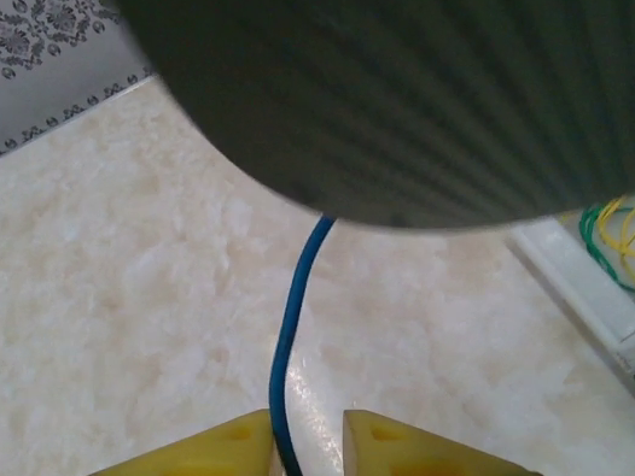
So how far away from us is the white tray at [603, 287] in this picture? 28.1 centimeters
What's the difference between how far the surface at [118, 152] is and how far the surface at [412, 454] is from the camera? 43.4 centimeters
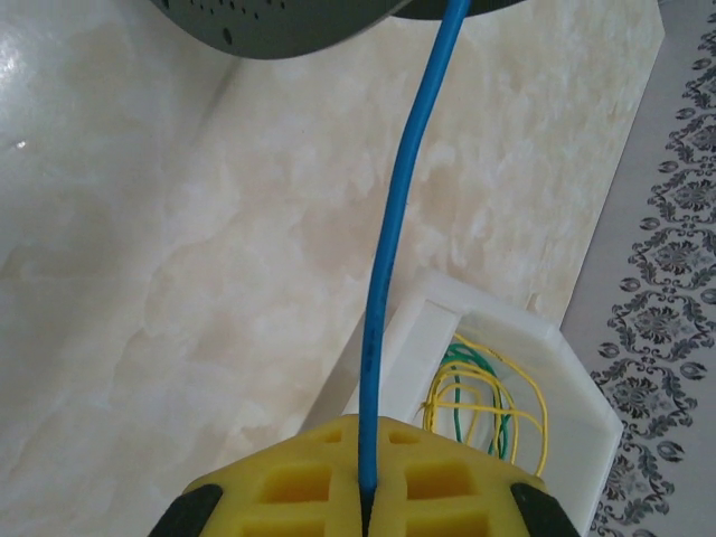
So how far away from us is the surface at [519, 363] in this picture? 23.9 centimeters
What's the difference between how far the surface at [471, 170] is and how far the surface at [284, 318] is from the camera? 7.5 centimeters
